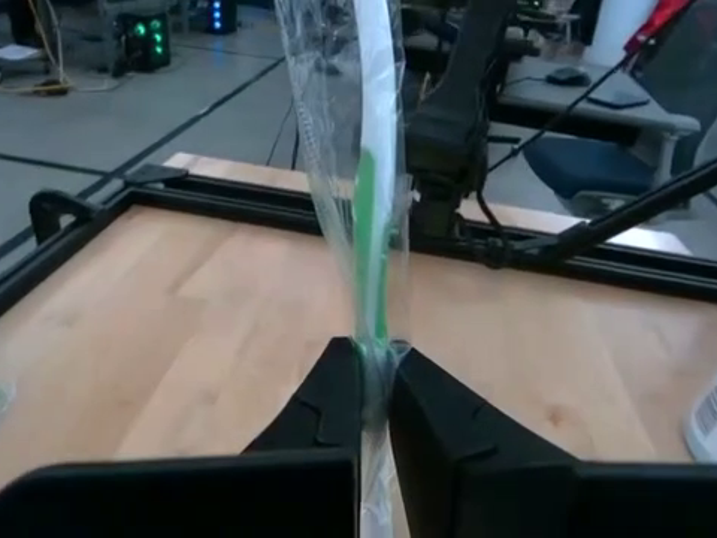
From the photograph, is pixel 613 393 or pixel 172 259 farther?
pixel 172 259

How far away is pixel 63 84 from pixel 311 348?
3.994 m

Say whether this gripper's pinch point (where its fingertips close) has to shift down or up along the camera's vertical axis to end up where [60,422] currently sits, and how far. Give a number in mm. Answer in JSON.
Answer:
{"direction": "down", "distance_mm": 83}

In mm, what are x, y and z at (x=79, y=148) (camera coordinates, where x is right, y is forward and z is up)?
(-1595, 2674, 688)

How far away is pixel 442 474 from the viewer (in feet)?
0.212

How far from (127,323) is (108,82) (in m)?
4.054

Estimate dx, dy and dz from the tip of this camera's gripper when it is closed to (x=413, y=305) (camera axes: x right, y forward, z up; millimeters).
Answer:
(49, 367, -16)

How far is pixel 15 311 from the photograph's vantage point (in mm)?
393

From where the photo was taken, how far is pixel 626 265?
1.941 ft

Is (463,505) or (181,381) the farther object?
(181,381)

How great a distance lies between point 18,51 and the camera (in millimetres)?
3628

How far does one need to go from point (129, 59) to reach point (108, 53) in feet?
0.668

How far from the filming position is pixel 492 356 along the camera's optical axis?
0.431 m

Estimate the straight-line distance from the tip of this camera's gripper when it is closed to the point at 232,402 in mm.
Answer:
268

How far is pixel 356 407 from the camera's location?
0.073 metres

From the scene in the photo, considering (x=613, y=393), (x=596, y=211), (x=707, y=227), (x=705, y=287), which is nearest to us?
(x=613, y=393)

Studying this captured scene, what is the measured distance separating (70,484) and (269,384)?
1.131ft

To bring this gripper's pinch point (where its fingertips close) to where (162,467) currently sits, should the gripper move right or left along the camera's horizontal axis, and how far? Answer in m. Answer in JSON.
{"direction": "left", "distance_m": 0.018}

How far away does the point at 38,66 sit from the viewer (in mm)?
3634

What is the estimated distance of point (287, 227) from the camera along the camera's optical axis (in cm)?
56.6

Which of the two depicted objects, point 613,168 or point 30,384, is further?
point 613,168

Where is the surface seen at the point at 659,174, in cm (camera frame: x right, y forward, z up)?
(99.0, 164.5, 31.2)

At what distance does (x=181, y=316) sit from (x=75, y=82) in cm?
406.7

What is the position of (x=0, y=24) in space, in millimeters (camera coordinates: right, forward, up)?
(-2960, 3820, 2022)

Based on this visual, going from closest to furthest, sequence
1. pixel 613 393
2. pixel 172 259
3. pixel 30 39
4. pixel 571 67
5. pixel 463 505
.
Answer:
pixel 463 505
pixel 613 393
pixel 172 259
pixel 571 67
pixel 30 39

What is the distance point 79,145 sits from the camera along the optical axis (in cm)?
271.1

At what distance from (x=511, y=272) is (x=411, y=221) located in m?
0.126
